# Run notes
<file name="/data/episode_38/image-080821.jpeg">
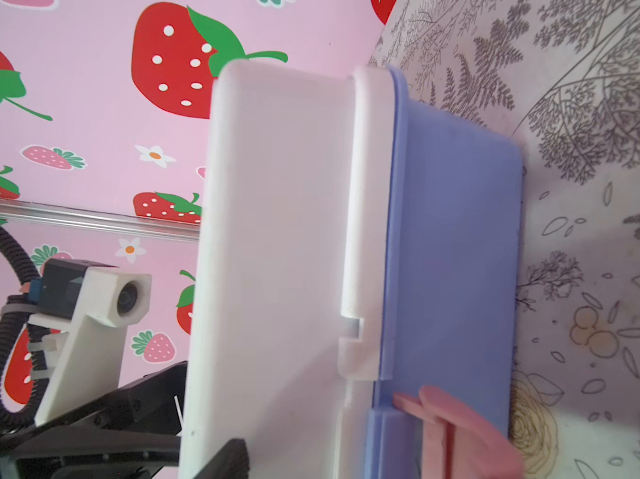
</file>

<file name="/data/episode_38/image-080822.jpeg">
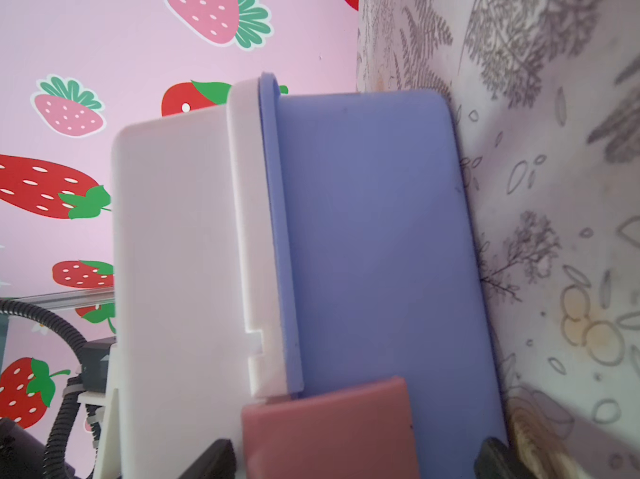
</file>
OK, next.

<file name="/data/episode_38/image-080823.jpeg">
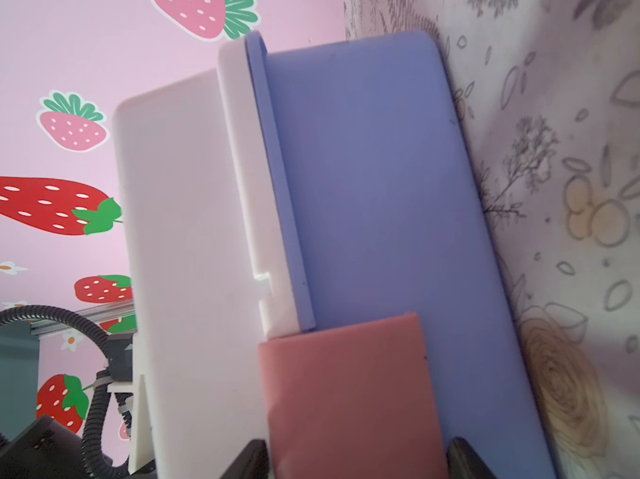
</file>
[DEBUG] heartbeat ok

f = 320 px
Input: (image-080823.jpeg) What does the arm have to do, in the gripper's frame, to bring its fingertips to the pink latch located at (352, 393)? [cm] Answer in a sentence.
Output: Using the gripper's own axes, the move from the fingertips to the pink latch located at (352, 393) is 0.1 cm to the left, 2.1 cm up and 0.3 cm forward.
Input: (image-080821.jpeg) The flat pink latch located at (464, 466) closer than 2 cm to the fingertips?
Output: no
